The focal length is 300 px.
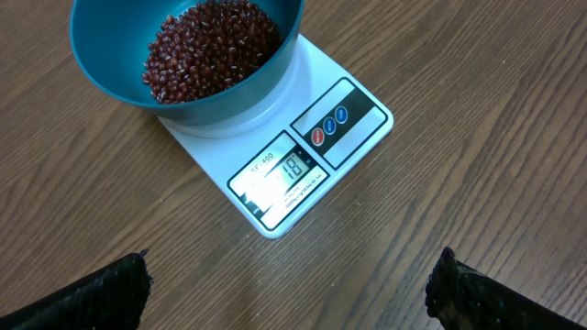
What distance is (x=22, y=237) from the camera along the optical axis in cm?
27.2

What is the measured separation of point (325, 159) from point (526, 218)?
0.168 metres

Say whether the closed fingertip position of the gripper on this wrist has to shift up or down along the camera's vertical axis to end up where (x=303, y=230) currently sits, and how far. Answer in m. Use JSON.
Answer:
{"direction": "down", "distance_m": 0.021}

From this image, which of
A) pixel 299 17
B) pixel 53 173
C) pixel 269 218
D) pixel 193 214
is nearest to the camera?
pixel 299 17

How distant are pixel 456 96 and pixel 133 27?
0.295m

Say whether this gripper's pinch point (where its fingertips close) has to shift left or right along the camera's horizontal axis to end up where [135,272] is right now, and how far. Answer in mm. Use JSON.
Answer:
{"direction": "left", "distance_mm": 47}

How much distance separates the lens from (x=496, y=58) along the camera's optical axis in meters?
0.282

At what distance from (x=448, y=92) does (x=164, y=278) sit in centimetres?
30.3

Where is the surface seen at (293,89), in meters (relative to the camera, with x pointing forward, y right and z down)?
(0.265, -0.001, -0.068)

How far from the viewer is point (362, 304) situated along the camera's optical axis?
23.0 centimetres

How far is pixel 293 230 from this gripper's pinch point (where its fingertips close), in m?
0.158

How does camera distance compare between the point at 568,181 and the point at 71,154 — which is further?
the point at 71,154

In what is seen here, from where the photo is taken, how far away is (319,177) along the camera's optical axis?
0.812 feet

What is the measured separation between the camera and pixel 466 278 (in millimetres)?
80

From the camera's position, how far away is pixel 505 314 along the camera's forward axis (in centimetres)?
6.5

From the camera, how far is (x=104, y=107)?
0.307 metres

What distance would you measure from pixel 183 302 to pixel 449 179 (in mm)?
245

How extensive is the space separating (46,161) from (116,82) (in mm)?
150

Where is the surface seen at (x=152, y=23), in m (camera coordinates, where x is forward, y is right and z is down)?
(0.269, -0.129, -0.130)

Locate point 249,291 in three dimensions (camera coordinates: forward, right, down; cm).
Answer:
(24.0, -3.7, 10.2)

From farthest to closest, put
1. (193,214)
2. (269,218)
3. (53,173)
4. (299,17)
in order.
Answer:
1. (53,173)
2. (193,214)
3. (269,218)
4. (299,17)

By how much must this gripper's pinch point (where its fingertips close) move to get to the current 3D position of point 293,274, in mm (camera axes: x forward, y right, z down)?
(146, 0, 55)

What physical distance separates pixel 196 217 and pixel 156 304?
0.077m

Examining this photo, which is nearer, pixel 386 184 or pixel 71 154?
pixel 386 184

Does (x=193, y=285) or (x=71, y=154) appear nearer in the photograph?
(x=193, y=285)

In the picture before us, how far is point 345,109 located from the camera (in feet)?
0.851

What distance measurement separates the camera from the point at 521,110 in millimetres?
264
